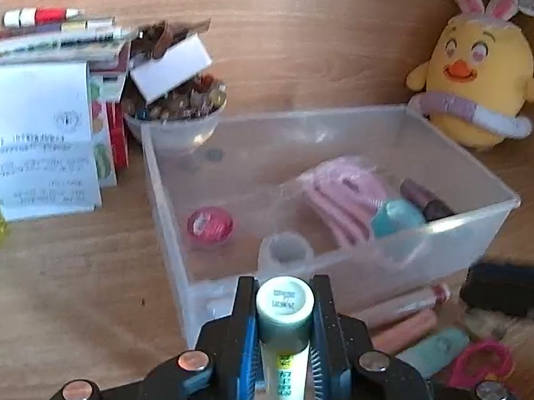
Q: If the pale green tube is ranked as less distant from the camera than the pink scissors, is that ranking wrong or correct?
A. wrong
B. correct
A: B.
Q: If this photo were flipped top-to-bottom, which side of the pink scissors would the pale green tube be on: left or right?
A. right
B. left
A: B.
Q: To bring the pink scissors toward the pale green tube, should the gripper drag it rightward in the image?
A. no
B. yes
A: A.
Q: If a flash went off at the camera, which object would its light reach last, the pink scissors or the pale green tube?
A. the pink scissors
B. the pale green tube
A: A.
